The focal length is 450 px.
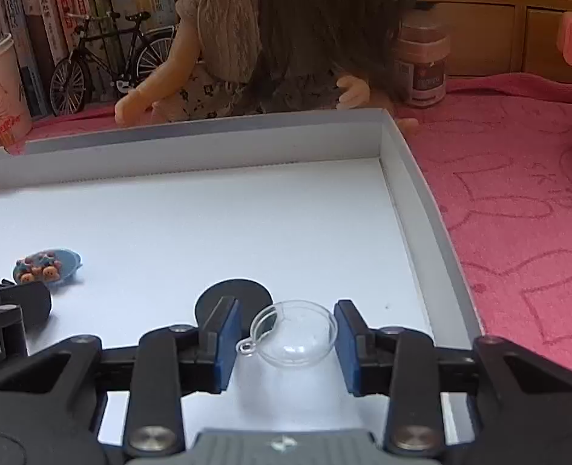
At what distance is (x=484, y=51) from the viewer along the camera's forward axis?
0.361 metres

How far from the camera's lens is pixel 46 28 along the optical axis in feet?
1.264

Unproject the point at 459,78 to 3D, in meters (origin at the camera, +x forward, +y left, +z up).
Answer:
(0.373, -0.159, 0.138)

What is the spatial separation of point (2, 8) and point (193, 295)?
1.285ft

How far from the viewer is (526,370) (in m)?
0.076

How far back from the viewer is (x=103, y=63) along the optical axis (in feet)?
1.306

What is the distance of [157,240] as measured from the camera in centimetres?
23.5

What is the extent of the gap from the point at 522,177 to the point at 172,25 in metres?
0.330

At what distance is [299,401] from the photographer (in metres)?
0.157

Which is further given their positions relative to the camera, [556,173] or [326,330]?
[556,173]

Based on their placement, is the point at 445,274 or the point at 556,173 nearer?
the point at 445,274

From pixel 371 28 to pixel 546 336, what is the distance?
0.695 ft

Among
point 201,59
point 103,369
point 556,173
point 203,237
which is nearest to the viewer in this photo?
point 103,369

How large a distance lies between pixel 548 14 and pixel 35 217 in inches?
17.86

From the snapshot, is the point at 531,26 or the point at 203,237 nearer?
the point at 203,237

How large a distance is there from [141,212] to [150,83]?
11.0 centimetres

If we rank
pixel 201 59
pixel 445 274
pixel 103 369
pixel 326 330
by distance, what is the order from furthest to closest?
pixel 201 59, pixel 326 330, pixel 445 274, pixel 103 369

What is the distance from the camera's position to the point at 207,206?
25.7cm

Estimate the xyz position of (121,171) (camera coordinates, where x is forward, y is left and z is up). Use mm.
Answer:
(288, 110, 40)

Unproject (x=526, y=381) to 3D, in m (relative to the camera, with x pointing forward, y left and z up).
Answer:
(0.075, -0.046, -0.029)

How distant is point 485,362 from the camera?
0.079 m

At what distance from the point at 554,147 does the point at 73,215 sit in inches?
13.11

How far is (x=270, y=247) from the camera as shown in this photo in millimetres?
224
